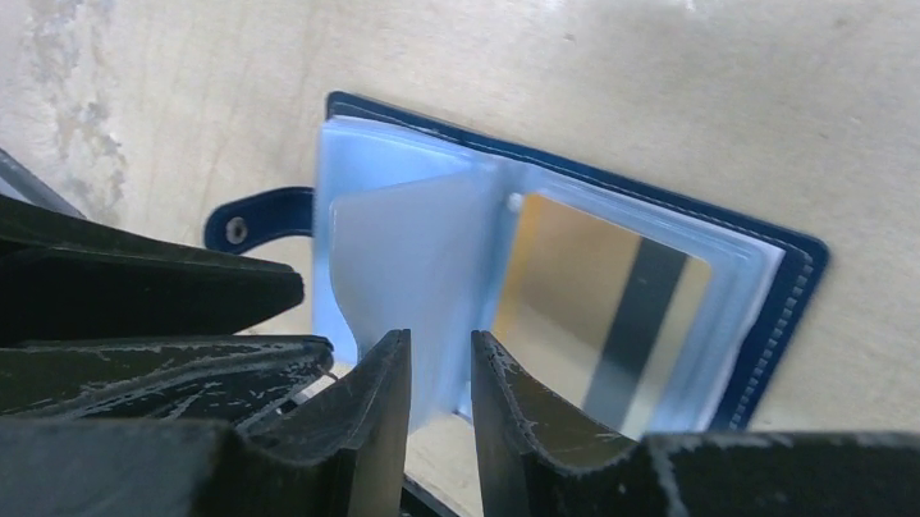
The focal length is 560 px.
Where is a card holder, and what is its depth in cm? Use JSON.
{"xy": [692, 279], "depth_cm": 14.3}
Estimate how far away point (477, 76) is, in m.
0.170
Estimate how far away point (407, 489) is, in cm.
24.2
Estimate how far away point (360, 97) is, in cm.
19.6
